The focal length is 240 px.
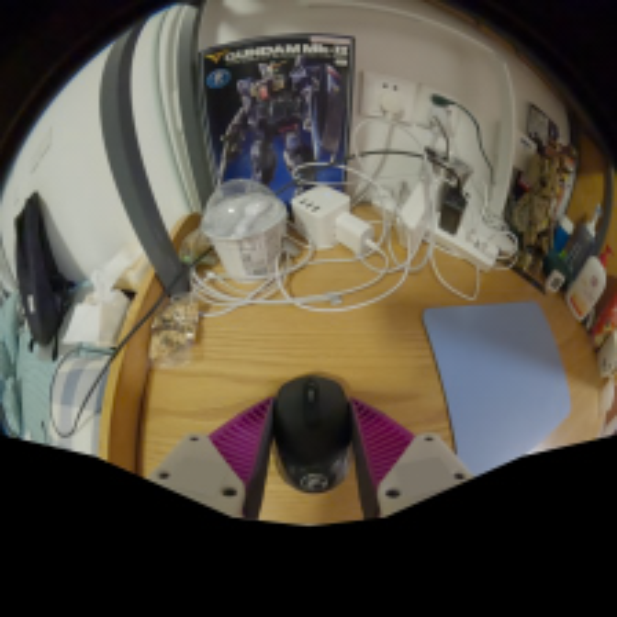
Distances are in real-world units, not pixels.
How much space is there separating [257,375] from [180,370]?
0.284ft

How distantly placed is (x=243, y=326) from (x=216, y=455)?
0.177m

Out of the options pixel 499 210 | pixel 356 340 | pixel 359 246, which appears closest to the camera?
pixel 356 340

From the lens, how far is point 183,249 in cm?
29.8

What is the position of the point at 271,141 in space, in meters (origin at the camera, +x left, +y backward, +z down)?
(0.049, -0.257, -0.216)

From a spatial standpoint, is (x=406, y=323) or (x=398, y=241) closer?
(x=406, y=323)

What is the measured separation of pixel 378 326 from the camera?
250 millimetres

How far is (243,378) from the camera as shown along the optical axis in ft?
0.714

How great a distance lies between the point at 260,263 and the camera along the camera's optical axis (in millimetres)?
261

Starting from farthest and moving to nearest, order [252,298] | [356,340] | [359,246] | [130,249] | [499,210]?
[130,249], [499,210], [359,246], [252,298], [356,340]

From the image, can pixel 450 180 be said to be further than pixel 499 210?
No

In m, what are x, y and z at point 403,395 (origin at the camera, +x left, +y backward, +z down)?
(-0.089, -0.204, 0.082)

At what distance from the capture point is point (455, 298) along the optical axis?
270 millimetres

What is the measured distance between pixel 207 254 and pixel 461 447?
14.47 inches

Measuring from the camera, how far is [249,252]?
0.241 meters

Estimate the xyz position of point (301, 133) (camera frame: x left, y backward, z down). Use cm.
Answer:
(1.0, -25.0, -22.4)

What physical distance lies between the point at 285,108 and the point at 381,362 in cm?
31.6

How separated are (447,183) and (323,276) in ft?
0.704

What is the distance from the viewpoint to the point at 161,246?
21.7cm

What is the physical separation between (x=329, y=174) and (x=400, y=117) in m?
0.172

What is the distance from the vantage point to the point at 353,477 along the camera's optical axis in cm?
16.1

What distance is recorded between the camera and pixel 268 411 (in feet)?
0.448

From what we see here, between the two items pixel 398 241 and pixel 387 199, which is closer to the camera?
pixel 398 241
